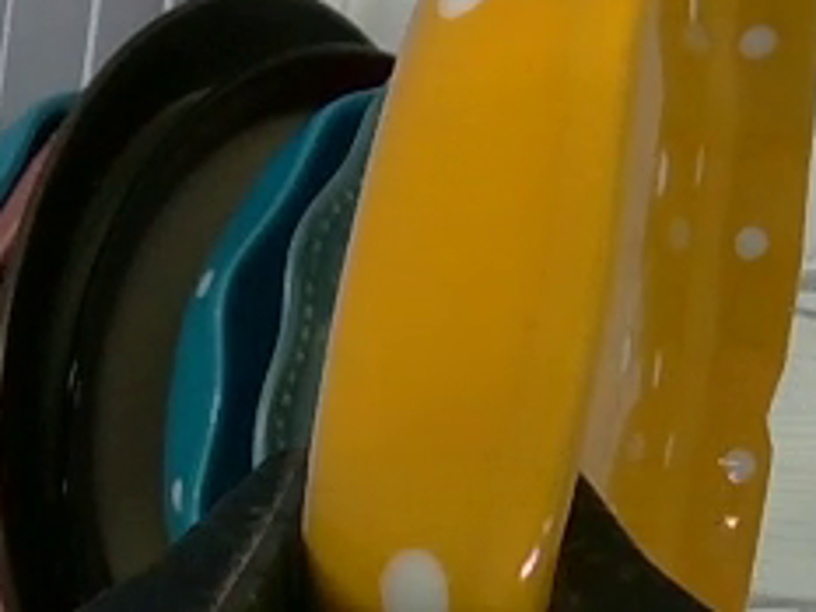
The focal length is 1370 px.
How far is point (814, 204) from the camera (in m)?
0.44
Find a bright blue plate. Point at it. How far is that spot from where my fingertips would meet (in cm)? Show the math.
Where the fingertips would meet: at (425, 476), depth ≈ 14.9 cm
Bright blue plate: at (229, 323), depth ≈ 28.8 cm
Ahead = object depth - fingertip depth = 28.8 - 14.9 = 13.9 cm
Right of the fingertips ≈ -4.6 cm
Down from the fingertips ≈ -1.6 cm
Total distance = sqrt(ahead^2 + right^2 + down^2) = sqrt(13.9^2 + (-4.6)^2 + (-1.6)^2) = 14.7 cm
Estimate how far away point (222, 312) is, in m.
0.29
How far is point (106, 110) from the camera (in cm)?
31.0
